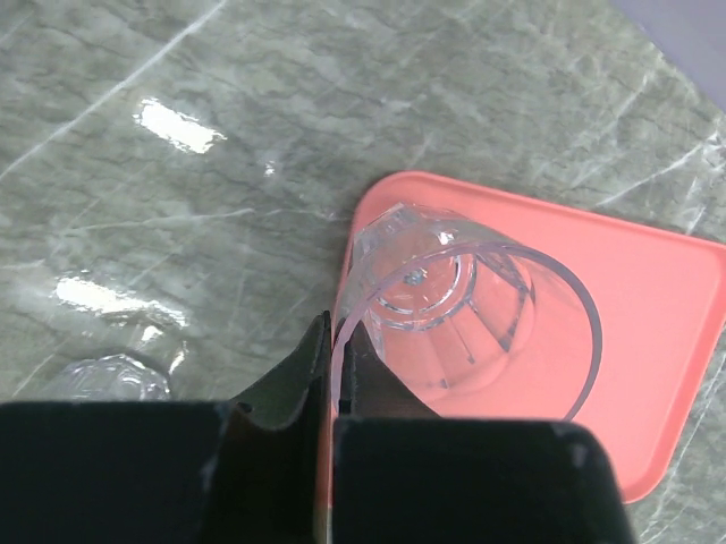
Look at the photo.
Camera-wise, the surface at (x=228, y=16) or the surface at (x=507, y=219), which is closer?
the surface at (x=228, y=16)

Camera-wise, the surface at (x=532, y=180) or the surface at (x=55, y=239), which is closer?
the surface at (x=55, y=239)

Camera-wise, the surface at (x=517, y=217) or the surface at (x=555, y=493), which is closer?
the surface at (x=555, y=493)

For the log: distance between the surface at (x=532, y=180) and the surface at (x=228, y=16), in centimetres?
20 centimeters

From the surface at (x=555, y=493), how far is the surface at (x=55, y=239), in centimetres?
25 centimeters

What's the distance from my viewpoint to the surface at (x=411, y=95), in centimetres?
25 centimeters

Compute the norm of the vector from the surface at (x=411, y=95) to the surface at (x=517, y=217). Give it in centimetres.
10 centimeters

